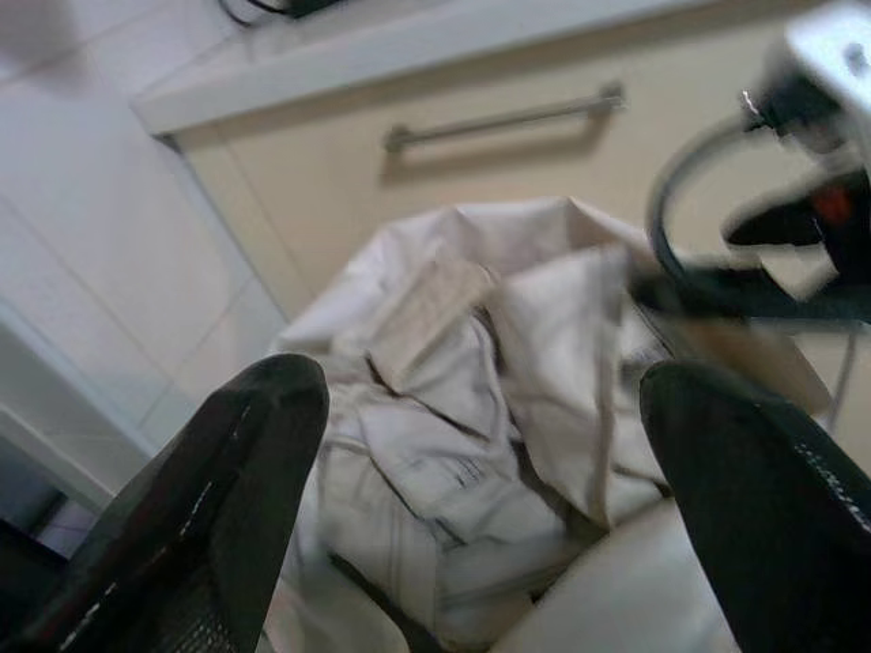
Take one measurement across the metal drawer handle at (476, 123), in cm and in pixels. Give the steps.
Real size ≈ 18.7 cm
Edge pixels: (382, 142), (623, 95)
Size in the image = √((623 − 382)² + (142 − 95)²) = 246 px
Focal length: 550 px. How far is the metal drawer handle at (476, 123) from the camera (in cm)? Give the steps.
Depth = focal length × real size ÷ size in the image = 550 × 18.7 ÷ 246 = 41.8 cm
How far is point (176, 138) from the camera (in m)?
0.527
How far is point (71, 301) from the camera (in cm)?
44.2
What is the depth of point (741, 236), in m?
0.282
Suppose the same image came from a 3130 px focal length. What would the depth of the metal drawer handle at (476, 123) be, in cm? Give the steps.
Depth = focal length × real size ÷ size in the image = 3130 × 18.7 ÷ 246 = 237.9 cm
